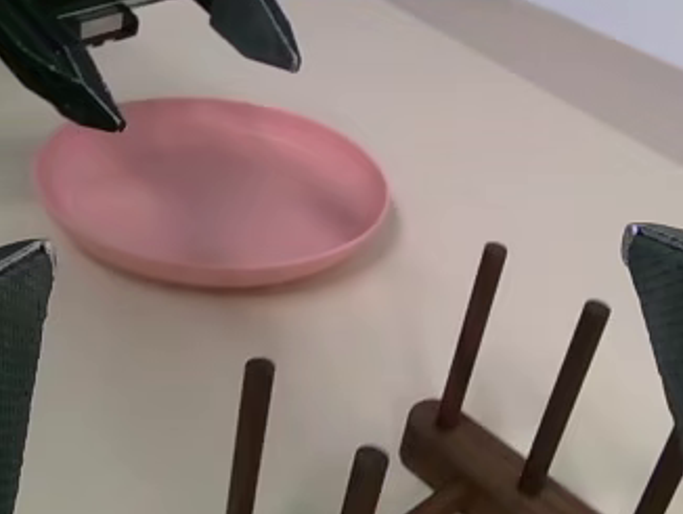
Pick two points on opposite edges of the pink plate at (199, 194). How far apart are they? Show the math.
Physical size ~ 18.0 cm
Opposite edges: (40, 194), (390, 194)
Apparent size = 390 - 40 = 350 px
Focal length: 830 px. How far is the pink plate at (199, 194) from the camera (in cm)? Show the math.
Depth = focal length * physical size / apparent size = 830 * 18.0 / 350 = 42.7 cm
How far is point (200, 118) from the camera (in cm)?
50.3
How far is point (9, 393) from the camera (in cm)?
8.6
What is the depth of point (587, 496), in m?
0.293
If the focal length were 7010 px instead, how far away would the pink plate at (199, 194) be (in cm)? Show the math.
Depth = focal length * physical size / apparent size = 7010 * 18.0 / 350 = 360.5 cm
